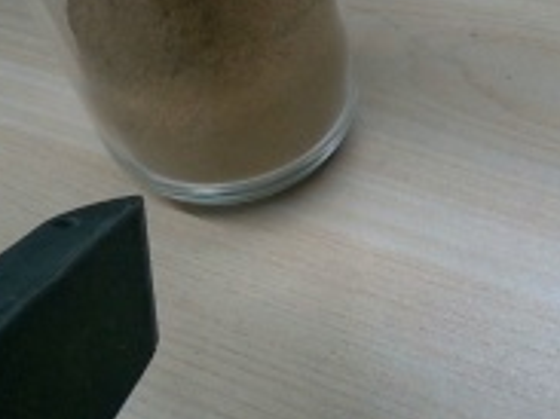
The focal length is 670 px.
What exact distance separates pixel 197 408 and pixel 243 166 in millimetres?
61

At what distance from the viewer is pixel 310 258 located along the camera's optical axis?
0.178 metres

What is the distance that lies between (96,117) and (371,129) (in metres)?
0.078

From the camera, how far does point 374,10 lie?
0.242 metres

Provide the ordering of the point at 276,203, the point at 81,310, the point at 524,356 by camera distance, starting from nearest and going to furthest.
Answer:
the point at 81,310, the point at 524,356, the point at 276,203

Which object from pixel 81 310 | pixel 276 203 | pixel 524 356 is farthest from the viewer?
pixel 276 203

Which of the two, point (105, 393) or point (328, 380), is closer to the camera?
point (105, 393)

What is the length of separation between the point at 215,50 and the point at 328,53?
0.034m

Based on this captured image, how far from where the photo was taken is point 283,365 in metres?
0.161

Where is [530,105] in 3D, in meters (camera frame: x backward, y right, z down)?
(-0.197, 0.078, -0.032)

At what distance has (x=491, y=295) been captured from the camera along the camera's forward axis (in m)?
0.160

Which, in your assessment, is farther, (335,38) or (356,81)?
(356,81)

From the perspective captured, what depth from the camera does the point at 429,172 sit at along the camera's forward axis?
18.8 centimetres

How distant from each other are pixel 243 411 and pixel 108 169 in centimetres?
9.4

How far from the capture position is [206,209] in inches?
7.75

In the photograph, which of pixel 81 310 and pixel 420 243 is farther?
pixel 420 243

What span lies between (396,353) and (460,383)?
17 mm

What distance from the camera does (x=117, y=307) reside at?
86mm

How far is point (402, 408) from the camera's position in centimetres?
14.7

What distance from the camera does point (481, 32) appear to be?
0.223 meters

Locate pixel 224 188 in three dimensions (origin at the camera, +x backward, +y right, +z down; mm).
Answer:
(-186, -14, -6)

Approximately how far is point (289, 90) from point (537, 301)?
0.081 meters

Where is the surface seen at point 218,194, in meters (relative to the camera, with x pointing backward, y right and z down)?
(-0.188, -0.016, -0.004)
